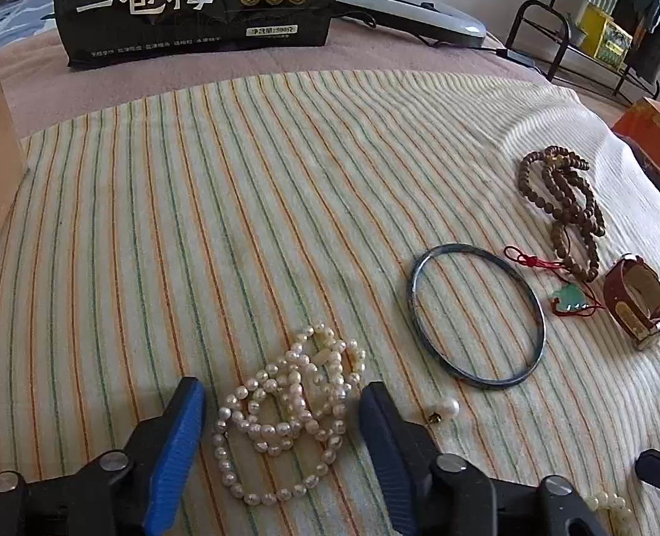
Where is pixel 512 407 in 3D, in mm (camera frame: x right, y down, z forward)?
(74, 53, 131)

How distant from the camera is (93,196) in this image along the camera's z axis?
0.499ft

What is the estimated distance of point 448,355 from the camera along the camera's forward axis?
13.9 cm

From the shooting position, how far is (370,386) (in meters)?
0.111

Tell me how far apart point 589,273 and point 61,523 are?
0.815 feet

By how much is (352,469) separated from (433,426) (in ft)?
0.109

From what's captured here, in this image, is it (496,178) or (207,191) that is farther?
(496,178)

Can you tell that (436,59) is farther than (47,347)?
Yes

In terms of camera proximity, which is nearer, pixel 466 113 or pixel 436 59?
pixel 466 113

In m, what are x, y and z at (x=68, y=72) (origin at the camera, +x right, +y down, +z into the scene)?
(-0.208, -0.169, 0.230)

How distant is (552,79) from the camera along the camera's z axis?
5.161 feet

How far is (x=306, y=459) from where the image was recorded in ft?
0.349

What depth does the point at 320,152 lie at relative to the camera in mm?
198

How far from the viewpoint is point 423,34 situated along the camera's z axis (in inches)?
14.31

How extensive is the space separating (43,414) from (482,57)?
528 mm

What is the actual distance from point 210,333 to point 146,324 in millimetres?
23

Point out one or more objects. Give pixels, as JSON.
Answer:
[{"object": "heaped white pearl necklace", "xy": [288, 407]}]

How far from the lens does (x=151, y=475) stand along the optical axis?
0.065 m
